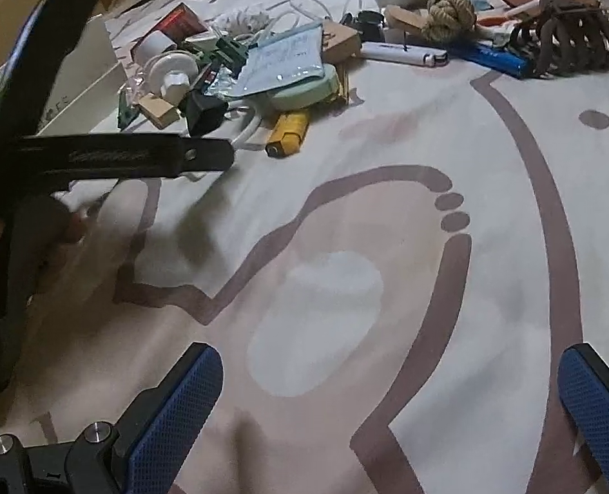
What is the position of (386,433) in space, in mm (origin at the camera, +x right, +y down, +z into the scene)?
(23, 57, 110)

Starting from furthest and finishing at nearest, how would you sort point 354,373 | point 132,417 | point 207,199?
point 207,199
point 354,373
point 132,417

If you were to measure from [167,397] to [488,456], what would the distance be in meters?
0.088

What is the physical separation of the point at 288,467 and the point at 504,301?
9.2 centimetres

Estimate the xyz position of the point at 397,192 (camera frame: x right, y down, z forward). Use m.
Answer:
(0.042, -0.025, 0.177)

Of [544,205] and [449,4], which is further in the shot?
[449,4]

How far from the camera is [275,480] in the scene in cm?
11.1

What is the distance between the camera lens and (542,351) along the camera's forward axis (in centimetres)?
10.8

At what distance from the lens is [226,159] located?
0.218 metres

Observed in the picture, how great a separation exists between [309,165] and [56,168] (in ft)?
0.424

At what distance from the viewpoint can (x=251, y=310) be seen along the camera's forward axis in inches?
6.27

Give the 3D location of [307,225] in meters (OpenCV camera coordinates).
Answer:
(0.001, -0.010, 0.181)

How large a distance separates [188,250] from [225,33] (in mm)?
322

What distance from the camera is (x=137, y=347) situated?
16.5 cm

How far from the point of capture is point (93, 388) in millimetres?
159

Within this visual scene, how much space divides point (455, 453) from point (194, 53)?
16.19 inches

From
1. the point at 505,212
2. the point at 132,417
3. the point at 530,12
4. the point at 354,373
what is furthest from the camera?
the point at 530,12

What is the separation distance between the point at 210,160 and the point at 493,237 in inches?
5.77

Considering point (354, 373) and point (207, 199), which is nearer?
point (354, 373)

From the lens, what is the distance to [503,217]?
5.82 inches

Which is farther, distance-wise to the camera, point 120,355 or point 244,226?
point 244,226

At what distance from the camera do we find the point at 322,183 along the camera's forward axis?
0.197 m

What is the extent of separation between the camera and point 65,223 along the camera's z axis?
19.0cm
